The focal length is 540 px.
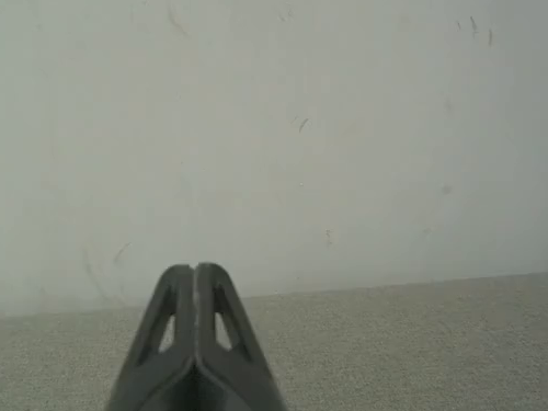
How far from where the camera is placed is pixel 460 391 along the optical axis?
32.4cm

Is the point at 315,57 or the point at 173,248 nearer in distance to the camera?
the point at 315,57

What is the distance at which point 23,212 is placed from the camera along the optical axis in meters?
0.536

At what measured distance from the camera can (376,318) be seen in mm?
407

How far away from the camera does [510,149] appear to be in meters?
0.609

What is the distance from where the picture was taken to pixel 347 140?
569 millimetres

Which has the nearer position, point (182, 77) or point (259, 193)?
point (182, 77)

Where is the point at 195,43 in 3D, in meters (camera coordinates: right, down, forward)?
(-0.073, -0.150, 0.488)

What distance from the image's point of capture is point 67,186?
53.2 centimetres

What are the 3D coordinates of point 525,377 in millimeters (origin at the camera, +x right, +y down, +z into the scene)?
(148, 103, 333)

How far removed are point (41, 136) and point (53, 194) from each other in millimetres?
64

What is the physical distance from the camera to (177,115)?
1.699 ft

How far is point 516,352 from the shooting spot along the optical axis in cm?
35.8

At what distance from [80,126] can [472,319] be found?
38.1cm

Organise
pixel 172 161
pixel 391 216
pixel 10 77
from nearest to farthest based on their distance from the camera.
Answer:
1. pixel 10 77
2. pixel 172 161
3. pixel 391 216

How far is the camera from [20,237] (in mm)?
549

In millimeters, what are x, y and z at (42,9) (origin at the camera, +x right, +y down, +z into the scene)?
(-206, -175, 452)

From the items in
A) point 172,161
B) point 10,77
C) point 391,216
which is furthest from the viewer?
point 391,216

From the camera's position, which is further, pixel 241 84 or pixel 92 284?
pixel 92 284

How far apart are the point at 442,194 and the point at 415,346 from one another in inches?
11.29

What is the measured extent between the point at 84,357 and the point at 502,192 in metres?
0.484

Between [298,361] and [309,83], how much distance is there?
28.0cm

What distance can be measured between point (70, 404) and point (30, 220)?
0.270 meters
